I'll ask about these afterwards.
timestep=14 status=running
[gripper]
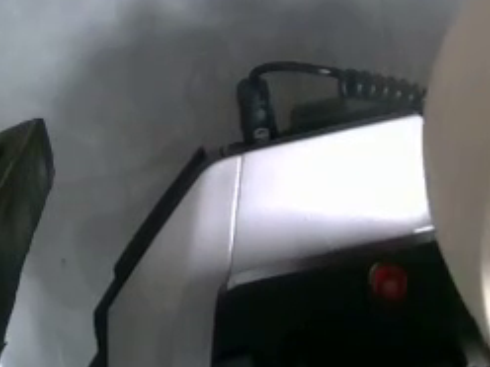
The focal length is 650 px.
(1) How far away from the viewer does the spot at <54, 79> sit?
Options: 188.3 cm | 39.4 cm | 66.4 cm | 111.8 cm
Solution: 66.4 cm
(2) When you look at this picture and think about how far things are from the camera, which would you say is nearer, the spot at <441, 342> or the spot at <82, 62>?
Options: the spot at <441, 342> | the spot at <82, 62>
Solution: the spot at <441, 342>
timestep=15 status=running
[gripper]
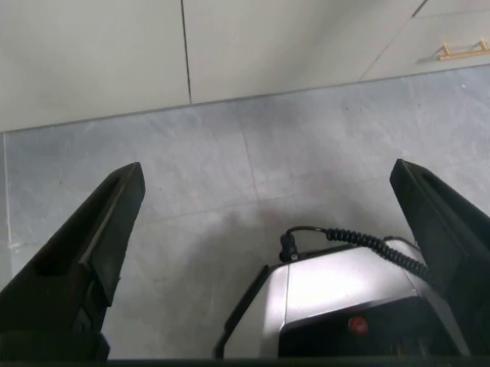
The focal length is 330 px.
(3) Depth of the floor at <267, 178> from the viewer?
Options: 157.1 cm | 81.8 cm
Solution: 81.8 cm
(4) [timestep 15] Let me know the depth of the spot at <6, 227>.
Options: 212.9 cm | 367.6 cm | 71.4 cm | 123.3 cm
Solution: 71.4 cm
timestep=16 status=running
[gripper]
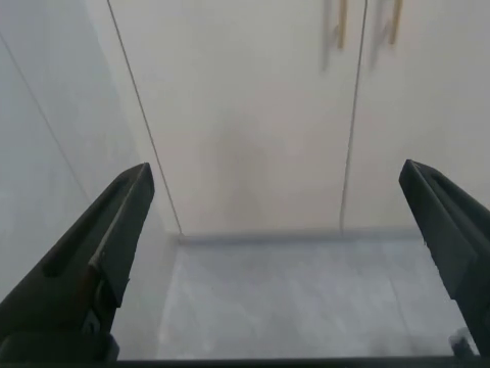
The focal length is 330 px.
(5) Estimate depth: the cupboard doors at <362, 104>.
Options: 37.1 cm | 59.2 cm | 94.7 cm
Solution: 59.2 cm
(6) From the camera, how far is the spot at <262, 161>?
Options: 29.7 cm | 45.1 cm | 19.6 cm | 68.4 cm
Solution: 68.4 cm
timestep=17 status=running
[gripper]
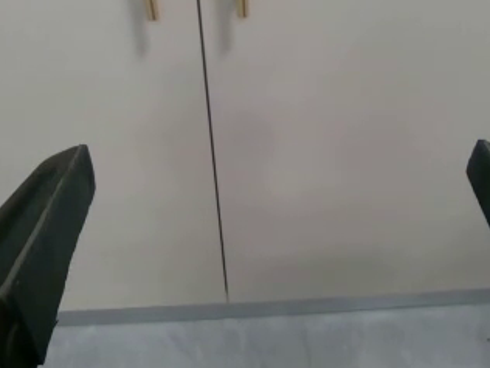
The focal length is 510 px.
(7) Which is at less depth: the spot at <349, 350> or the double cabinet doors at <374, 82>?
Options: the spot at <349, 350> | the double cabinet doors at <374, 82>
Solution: the double cabinet doors at <374, 82>
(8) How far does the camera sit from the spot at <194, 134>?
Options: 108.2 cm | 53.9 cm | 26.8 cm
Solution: 53.9 cm
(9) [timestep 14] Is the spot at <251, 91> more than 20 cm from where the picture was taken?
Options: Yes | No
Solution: Yes
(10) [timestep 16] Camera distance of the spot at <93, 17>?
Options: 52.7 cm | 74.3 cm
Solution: 52.7 cm
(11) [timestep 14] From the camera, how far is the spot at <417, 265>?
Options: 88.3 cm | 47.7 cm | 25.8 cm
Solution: 47.7 cm
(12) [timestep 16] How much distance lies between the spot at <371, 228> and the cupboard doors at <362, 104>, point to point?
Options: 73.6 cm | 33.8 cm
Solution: 33.8 cm
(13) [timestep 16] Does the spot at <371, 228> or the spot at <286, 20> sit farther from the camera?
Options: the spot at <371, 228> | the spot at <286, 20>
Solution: the spot at <371, 228>
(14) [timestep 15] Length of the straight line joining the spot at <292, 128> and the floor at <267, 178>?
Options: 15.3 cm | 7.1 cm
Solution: 15.3 cm
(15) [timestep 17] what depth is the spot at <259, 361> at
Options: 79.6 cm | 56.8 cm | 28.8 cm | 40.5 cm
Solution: 79.6 cm
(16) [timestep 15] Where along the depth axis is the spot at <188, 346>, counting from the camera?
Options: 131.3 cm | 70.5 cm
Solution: 70.5 cm
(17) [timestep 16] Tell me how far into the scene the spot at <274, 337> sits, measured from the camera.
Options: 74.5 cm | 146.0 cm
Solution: 74.5 cm
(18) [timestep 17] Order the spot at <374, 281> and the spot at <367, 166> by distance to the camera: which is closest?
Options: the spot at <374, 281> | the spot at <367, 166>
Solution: the spot at <367, 166>
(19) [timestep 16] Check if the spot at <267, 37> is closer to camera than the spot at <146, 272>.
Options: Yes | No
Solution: Yes
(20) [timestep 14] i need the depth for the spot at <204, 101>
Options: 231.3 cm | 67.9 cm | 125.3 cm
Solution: 67.9 cm
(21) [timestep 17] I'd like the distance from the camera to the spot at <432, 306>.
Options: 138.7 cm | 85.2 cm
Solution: 85.2 cm
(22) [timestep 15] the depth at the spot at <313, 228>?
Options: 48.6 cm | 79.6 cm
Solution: 79.6 cm
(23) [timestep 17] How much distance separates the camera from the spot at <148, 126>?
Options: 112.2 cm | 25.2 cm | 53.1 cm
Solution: 53.1 cm
